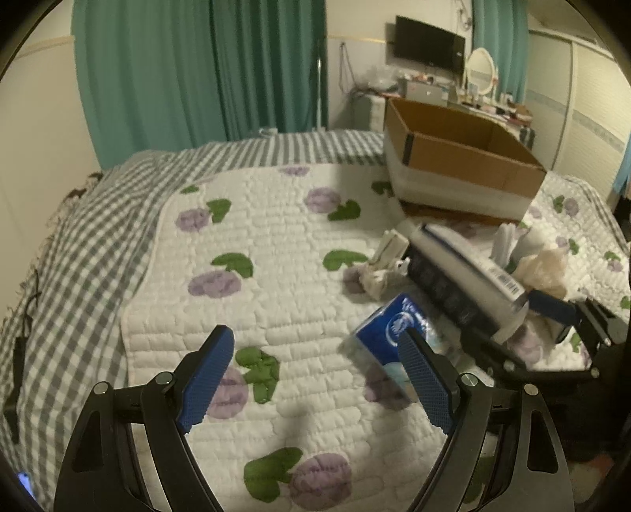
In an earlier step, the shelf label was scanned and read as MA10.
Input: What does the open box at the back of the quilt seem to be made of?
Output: It seems to be made of cardboard.
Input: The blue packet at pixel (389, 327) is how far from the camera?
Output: 0.16 m
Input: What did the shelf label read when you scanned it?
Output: MA10
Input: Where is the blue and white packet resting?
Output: It is on the white quilted cover with the flower pattern.
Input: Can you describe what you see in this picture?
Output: Your black gripper fingers reach over a bed with a flowered white quilt and checkered bedding, where an open box and several packaged items lie, with teal curtains and a wall-mounted screen behind.
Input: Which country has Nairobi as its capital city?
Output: Kenya
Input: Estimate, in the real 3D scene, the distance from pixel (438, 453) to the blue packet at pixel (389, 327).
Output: 0.11 m
